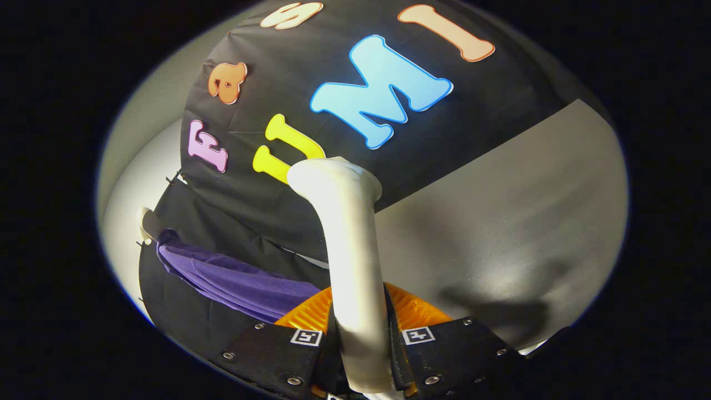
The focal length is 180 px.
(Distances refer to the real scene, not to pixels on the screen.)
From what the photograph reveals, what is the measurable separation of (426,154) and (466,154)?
0.144m

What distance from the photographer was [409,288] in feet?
0.746

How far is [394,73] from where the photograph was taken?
36.6 cm

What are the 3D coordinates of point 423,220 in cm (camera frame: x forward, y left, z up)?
(26.8, -9.5, -2.4)

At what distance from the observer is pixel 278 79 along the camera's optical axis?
40.5cm

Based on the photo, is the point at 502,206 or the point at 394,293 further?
the point at 502,206

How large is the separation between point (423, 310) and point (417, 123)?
55.6cm

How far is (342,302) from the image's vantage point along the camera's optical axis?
97 millimetres

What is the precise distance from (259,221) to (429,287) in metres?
0.979

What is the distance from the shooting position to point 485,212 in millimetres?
189

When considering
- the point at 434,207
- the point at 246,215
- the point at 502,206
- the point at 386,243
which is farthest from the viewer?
the point at 246,215

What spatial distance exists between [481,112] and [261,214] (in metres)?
1.105

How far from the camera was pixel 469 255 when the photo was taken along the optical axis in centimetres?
18.2

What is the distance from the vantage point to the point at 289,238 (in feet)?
3.234

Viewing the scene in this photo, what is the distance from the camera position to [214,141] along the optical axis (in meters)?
0.595

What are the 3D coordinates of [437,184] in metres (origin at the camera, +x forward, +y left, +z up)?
(0.275, -0.123, 0.042)

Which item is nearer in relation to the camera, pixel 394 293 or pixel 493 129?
pixel 394 293

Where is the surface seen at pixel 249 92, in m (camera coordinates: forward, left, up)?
(0.434, 0.412, 0.481)

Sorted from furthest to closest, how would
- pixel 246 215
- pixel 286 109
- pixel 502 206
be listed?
pixel 246 215
pixel 286 109
pixel 502 206

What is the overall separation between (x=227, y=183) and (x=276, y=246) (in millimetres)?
532

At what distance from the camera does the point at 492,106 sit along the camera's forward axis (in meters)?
0.364

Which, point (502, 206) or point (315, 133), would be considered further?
point (315, 133)

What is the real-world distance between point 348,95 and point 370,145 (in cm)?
20.7
